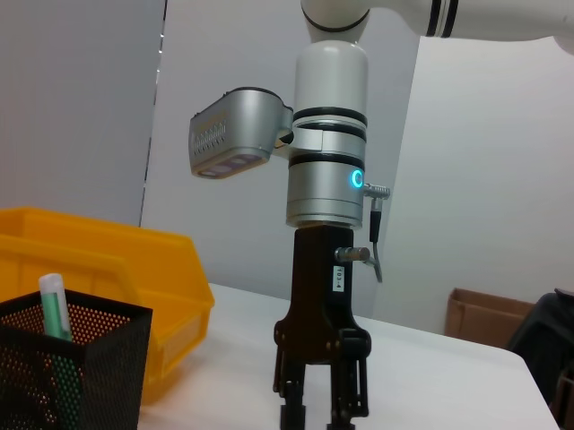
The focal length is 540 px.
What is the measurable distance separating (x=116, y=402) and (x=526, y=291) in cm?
285.7

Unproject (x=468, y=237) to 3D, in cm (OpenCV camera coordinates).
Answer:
(96.6, 10.3, 283.3)

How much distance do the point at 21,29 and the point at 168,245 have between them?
11.22 inches

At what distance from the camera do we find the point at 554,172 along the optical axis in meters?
2.738

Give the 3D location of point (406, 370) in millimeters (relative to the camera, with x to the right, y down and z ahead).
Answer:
(140, 170, 612)

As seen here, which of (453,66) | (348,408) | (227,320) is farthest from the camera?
(453,66)

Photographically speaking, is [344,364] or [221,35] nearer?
[344,364]

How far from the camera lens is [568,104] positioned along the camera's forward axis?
105.08 inches

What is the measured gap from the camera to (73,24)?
0.666 metres

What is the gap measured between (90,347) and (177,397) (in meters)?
0.217

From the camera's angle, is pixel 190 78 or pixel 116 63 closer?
pixel 116 63

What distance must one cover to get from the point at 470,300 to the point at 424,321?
25.8 cm

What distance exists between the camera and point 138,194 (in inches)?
35.05

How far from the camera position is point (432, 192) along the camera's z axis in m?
2.823

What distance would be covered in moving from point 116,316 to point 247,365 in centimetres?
24.0

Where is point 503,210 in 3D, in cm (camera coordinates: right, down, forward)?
(112.9, -3.6, 279.7)

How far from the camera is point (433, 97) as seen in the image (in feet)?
8.997

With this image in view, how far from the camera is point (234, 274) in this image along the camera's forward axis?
2.989 ft

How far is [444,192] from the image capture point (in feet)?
9.242

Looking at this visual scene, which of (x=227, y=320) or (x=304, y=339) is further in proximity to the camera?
(x=227, y=320)

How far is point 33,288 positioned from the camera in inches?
16.99

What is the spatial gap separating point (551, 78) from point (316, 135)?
106.13 inches

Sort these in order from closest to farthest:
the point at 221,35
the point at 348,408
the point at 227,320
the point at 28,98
the point at 348,408
the point at 28,98
the point at 227,320
the point at 221,35
